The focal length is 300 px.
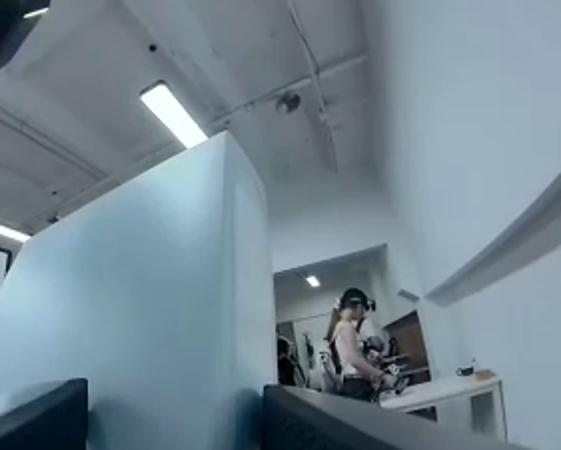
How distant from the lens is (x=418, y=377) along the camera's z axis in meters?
3.495

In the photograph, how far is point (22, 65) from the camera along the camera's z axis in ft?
5.382

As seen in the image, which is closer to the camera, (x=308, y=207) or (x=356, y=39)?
(x=356, y=39)

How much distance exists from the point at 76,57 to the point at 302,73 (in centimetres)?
187.9

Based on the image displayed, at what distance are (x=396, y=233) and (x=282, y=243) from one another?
1.276m

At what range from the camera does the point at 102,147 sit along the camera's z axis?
278.2 cm

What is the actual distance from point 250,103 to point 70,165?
2102mm

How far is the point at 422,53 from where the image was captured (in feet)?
4.805

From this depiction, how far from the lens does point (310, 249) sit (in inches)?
141.82

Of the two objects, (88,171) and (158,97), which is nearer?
(158,97)

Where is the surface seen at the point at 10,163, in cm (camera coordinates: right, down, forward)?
(-308.1, -81.2, 255.4)

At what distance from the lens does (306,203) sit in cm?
380.8

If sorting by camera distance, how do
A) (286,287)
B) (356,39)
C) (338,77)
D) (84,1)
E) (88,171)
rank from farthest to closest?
(286,287) → (88,171) → (338,77) → (356,39) → (84,1)

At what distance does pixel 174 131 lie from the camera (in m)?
2.103

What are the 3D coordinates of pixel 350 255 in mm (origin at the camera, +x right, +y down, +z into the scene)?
(786, 327, 3511)

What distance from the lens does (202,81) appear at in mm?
2182

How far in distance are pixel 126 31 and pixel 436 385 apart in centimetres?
350.3
